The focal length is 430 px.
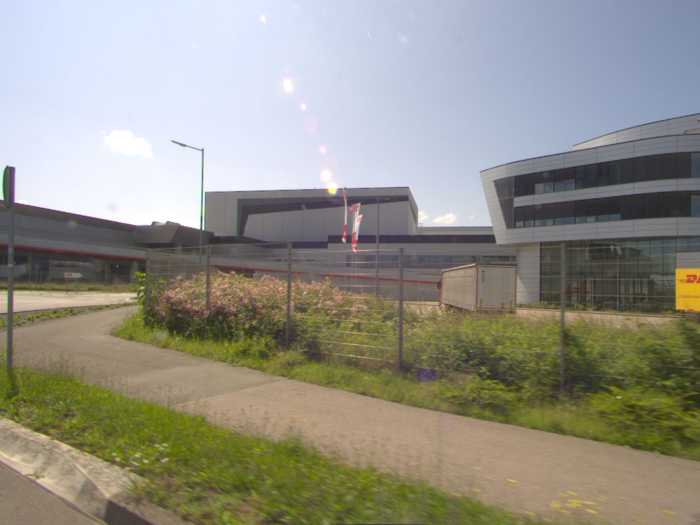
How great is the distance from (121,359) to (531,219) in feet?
180

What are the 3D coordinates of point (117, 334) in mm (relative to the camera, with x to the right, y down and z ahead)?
(-5673, 1711, 10880)

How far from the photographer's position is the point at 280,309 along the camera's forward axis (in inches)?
368

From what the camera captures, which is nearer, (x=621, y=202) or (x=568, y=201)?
(x=621, y=202)

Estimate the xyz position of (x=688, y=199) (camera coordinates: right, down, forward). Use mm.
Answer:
(36291, -6530, 43974)

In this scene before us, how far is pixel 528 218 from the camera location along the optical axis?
2160 inches

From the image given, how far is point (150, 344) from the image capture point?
9464 mm

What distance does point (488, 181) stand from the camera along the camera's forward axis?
60501 mm

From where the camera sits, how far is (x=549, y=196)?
2086 inches

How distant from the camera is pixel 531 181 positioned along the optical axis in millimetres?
54800

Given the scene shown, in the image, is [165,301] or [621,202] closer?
[165,301]

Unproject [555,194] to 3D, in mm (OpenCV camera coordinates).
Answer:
(25781, -8161, 52468)

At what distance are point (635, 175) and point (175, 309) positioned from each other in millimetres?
52146

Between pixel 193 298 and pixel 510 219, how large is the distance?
5276 cm

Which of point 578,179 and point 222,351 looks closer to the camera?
point 222,351

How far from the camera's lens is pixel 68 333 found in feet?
35.5

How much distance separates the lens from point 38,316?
50.0 ft

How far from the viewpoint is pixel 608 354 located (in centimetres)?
597

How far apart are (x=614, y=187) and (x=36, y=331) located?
54016 millimetres

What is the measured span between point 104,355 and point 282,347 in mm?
3233

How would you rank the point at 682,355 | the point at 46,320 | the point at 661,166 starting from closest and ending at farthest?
the point at 682,355
the point at 46,320
the point at 661,166

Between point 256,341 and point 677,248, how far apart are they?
5347 cm

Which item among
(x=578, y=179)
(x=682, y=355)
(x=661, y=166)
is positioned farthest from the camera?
(x=578, y=179)
